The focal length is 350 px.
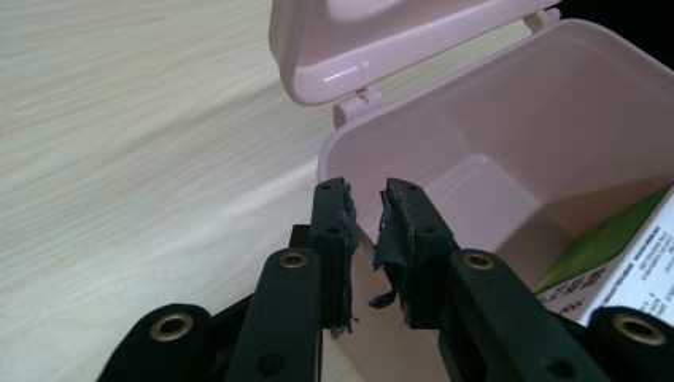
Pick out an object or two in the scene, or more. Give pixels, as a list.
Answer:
- green packet (604, 255)

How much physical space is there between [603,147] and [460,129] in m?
0.10

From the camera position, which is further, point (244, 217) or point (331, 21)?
point (244, 217)

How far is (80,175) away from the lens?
0.780 feet

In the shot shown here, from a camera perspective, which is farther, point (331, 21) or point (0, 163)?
point (0, 163)

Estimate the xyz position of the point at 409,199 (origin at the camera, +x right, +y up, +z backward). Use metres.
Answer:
(0.019, -0.002, -0.093)

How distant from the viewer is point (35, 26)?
30.5 cm

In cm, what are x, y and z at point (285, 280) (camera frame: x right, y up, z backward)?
(-1.0, -1.7, -6.6)

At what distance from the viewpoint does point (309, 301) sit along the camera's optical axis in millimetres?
61

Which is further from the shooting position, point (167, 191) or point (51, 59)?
point (51, 59)

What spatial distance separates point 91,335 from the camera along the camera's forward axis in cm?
19.0

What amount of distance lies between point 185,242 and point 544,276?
0.26m

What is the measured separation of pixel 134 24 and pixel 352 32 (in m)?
0.31

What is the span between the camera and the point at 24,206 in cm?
22.1

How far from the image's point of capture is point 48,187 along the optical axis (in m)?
0.23

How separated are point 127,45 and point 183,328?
339 mm

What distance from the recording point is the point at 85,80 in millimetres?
282

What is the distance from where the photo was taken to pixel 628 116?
212 mm
